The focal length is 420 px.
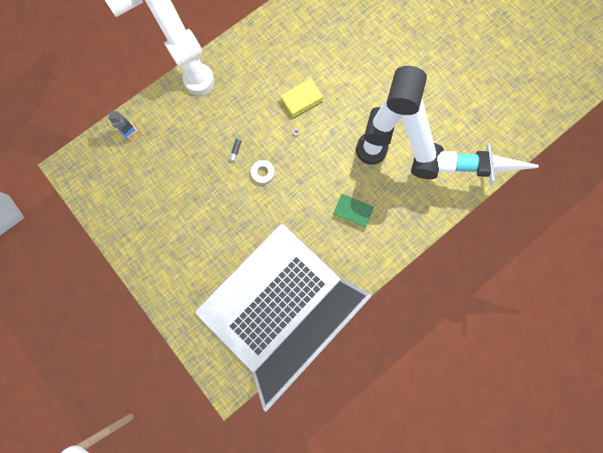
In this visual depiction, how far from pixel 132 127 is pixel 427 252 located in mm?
1327

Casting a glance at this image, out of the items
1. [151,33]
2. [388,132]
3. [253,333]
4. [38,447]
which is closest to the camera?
[388,132]

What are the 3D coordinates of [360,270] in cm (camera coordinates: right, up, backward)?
(16.6, -12.4, -118.8)

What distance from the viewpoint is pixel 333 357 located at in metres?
1.84

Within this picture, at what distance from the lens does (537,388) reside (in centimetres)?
179.9

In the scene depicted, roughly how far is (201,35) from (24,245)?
4.301 ft

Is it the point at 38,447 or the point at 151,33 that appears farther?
the point at 151,33

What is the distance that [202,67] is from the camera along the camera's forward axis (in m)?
1.23

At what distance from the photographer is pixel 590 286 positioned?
6.157ft

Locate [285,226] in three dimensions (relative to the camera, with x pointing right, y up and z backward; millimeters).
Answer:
(-45, 0, -1204)

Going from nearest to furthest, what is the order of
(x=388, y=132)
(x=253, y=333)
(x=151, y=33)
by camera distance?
(x=388, y=132) → (x=253, y=333) → (x=151, y=33)

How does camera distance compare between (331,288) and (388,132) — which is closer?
(388,132)

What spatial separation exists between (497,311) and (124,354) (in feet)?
5.42

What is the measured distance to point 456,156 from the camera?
1066 millimetres

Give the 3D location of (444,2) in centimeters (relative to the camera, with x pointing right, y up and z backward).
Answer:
(45.5, 71.5, -134.6)

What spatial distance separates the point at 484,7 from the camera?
4.395 ft

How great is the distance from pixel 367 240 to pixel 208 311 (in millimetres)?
486

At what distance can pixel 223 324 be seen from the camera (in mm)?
1154

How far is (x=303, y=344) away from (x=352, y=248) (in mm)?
316

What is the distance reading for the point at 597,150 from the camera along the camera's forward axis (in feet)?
6.55

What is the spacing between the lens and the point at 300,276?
117.5cm

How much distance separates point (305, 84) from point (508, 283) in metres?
1.30

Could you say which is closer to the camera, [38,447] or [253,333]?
[253,333]
